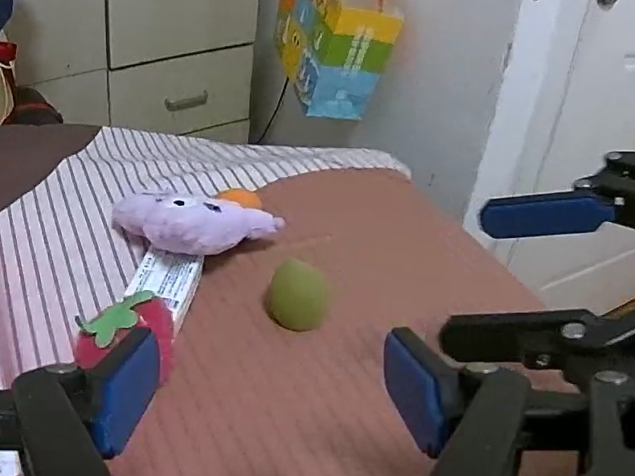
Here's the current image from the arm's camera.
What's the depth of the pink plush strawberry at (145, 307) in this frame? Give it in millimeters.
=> Roughly 356 millimeters.
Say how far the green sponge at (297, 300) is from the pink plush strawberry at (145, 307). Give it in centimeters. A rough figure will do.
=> Roughly 11 centimeters.
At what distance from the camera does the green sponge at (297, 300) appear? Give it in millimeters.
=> Roughly 403 millimeters.
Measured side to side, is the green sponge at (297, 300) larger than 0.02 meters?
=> Yep.
